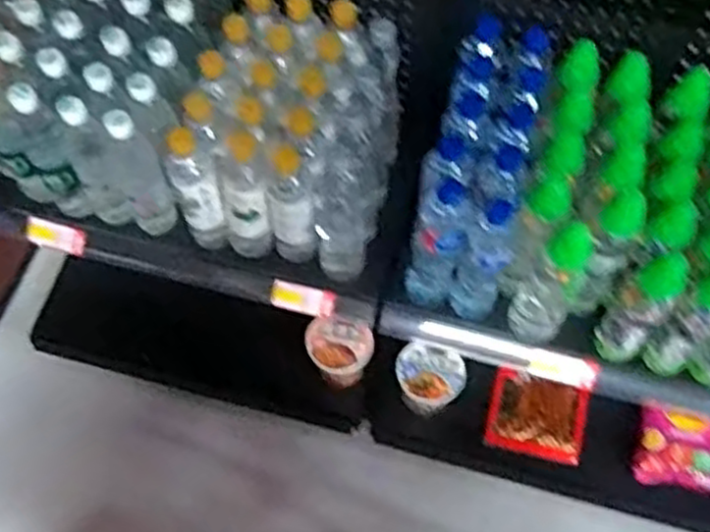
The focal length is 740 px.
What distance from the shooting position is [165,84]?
1.12 meters

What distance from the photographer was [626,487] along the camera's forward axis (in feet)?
4.26

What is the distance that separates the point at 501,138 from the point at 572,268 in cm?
20.2

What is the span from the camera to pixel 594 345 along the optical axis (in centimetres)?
108.5

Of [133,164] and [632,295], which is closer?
[632,295]

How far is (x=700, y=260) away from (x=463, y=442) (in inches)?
22.50

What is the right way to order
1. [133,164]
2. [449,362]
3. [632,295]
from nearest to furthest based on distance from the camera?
1. [632,295]
2. [133,164]
3. [449,362]

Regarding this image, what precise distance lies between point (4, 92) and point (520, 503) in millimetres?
1068

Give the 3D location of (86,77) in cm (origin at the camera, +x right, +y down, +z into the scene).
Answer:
(-36.2, -24.2, 106.2)

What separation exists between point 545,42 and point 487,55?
8.2 cm

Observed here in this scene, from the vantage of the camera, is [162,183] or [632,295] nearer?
[632,295]

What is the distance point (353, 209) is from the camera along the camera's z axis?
43.09 inches

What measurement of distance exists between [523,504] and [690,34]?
0.80 metres

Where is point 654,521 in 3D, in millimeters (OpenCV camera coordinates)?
(546, 468, 1289)

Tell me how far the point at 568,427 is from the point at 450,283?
41.9 cm

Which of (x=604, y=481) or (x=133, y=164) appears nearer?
(x=133, y=164)

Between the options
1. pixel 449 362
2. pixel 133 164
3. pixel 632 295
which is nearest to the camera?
pixel 632 295

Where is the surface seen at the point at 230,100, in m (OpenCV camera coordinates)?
(-0.176, -0.220, 1.106)

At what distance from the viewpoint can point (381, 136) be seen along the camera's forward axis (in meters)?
1.25

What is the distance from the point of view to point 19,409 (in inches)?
56.66

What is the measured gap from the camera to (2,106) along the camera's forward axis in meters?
1.06

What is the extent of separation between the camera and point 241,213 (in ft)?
3.56

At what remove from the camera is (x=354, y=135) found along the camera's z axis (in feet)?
3.70
